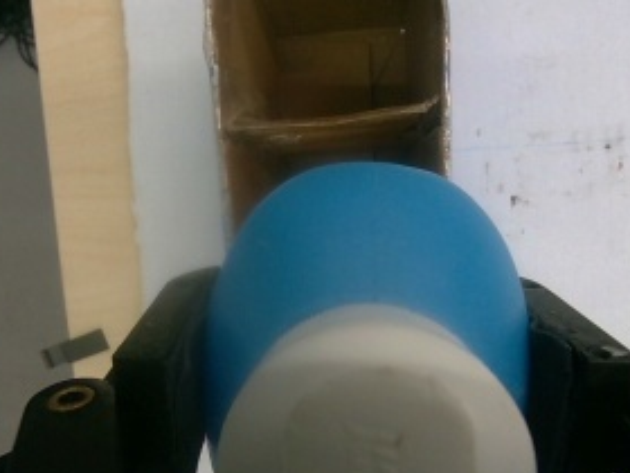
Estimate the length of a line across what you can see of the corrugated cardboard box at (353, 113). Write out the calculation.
True size ≈ 10.2 cm
Endpoints: (217, 113), (446, 113)
Apparent size = 446 − 217 = 229 px
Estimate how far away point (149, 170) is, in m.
0.397
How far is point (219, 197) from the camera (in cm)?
39.1
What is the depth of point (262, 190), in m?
0.278
